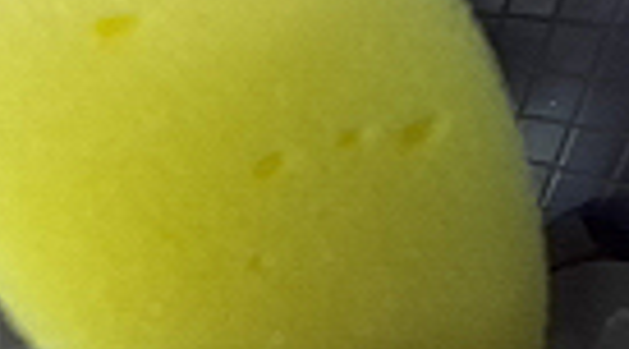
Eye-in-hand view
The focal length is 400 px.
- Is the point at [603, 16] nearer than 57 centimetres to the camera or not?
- Yes
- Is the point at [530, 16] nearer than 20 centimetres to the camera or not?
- No
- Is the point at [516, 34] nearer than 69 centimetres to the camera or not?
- Yes
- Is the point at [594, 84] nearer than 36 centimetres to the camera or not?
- No
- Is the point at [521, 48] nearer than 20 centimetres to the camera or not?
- No
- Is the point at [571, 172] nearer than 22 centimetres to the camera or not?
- No
